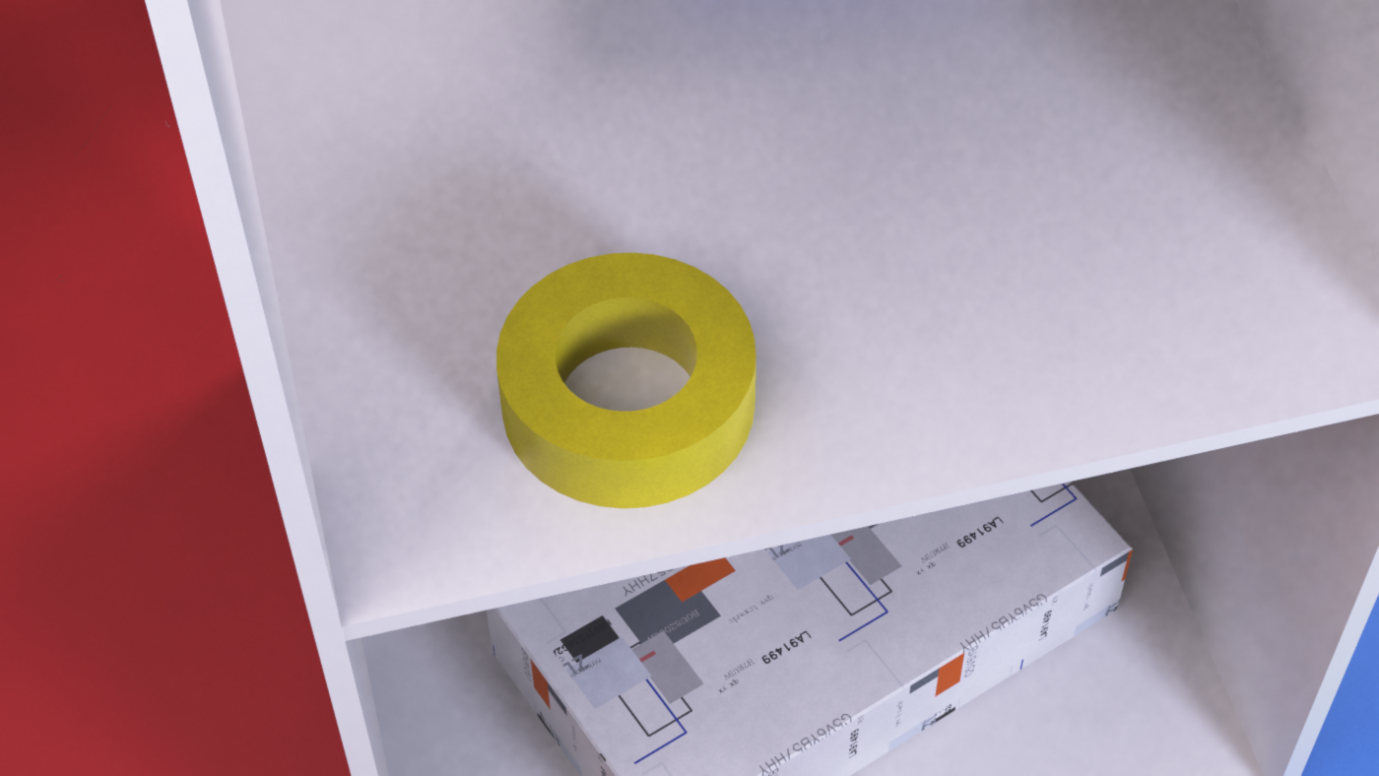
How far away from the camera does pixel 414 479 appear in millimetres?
547

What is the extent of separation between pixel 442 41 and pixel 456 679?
0.223 m

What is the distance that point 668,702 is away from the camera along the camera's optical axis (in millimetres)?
709

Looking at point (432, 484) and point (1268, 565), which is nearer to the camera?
point (432, 484)

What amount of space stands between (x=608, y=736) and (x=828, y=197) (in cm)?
19.2

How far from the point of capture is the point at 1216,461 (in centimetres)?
71.8

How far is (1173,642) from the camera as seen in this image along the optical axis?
2.502ft

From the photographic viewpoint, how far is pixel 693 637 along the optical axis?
72.2 centimetres

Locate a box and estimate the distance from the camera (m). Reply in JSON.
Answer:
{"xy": [811, 639], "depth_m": 0.721}

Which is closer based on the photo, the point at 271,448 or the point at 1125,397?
the point at 271,448

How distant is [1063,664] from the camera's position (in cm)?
75.8

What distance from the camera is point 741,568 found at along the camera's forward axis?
73.6 centimetres

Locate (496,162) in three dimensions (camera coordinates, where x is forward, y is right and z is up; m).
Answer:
(0.602, -0.048, 0.056)

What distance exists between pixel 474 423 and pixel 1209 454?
0.871 ft

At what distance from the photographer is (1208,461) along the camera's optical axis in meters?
0.726

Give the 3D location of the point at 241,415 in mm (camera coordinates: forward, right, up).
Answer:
(828, -153, -9)

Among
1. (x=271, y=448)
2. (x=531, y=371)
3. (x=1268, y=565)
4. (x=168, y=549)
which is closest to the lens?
(x=271, y=448)

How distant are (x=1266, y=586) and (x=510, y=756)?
9.14 inches
